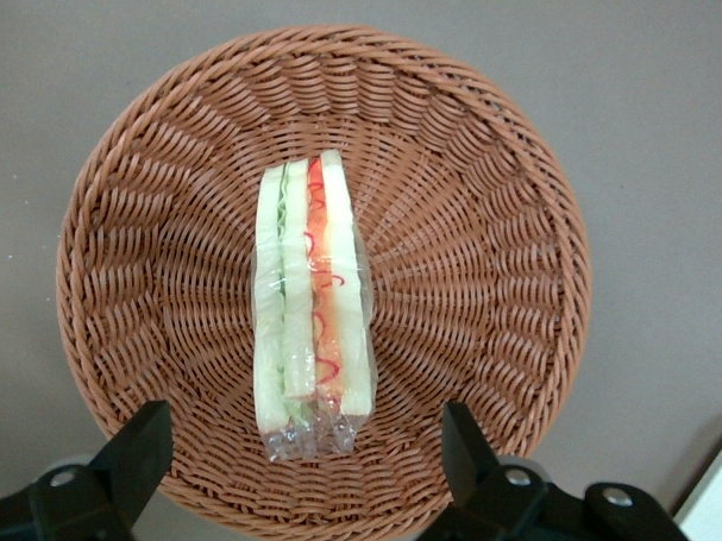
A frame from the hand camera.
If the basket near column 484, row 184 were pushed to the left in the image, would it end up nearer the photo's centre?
Yes
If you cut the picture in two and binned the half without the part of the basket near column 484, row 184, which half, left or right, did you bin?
Left
